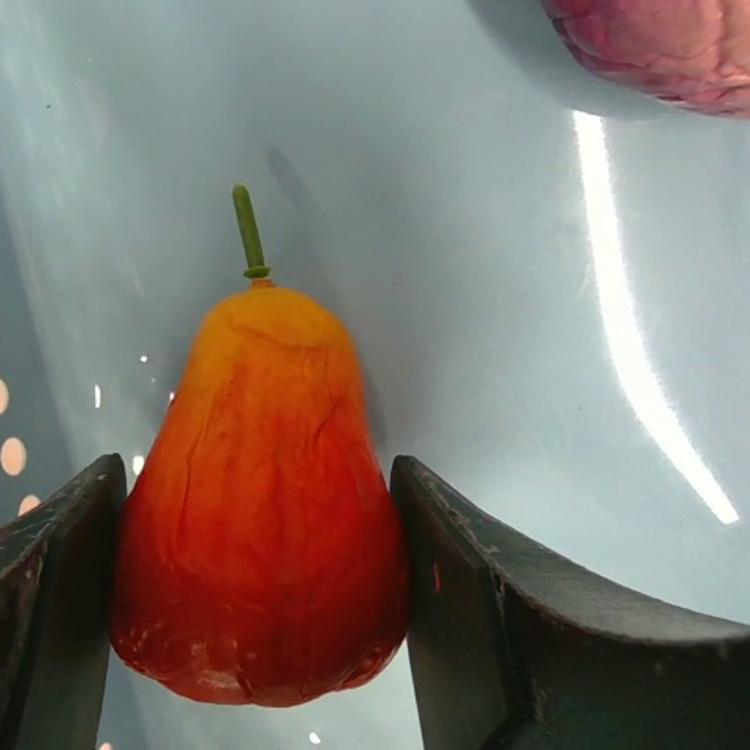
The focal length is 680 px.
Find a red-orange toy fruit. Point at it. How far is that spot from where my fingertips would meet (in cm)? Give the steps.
Where the fingertips would meet: at (263, 473), depth ≈ 14.9 cm
Red-orange toy fruit: at (260, 602), depth ≈ 10.3 cm
Forward = object depth − fingertip depth = 10.3 − 14.9 = -4.6 cm
Right of the fingertips ≈ 0.1 cm
Down from the fingertips ≈ 1.3 cm
Distance = √(forward² + right² + down²) = √((-4.6)² + 0.1² + 1.3²) = 4.8 cm
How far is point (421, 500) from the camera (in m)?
0.12
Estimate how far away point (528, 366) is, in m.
0.15
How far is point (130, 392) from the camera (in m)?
0.17
